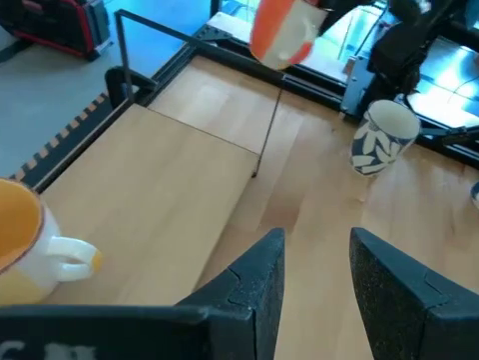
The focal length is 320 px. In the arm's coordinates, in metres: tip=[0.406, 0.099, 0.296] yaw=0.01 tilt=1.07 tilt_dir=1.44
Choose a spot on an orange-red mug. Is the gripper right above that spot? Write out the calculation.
Orange-red mug: pixel (282, 28)
Spot straight below the gripper: below the image
Error right in the image ≈ 0.003 m
Error up in the image ≈ 0.342 m
Image right, in the arm's axes = (cos(yaw), sin(yaw)) = (cos(0.01), sin(0.01)) = (1.000, 0.010)
Image up, in the arm's axes = (-sin(yaw), cos(yaw)) = (-0.010, 1.000)
Move = error right × image right + error up × image up = 0.003 × (1.000, 0.010) + 0.342 × (-0.010, 1.000) = (0.000, 0.342) m
Goal = tip + move = (0.406, 0.099) + (0.000, 0.342) = (0.406, 0.441) m
Length of the move = √(0.000² + 0.342²) = 0.342 m
Lined up (within 0.02 m)? 0.342 ≥ 0.02, so no
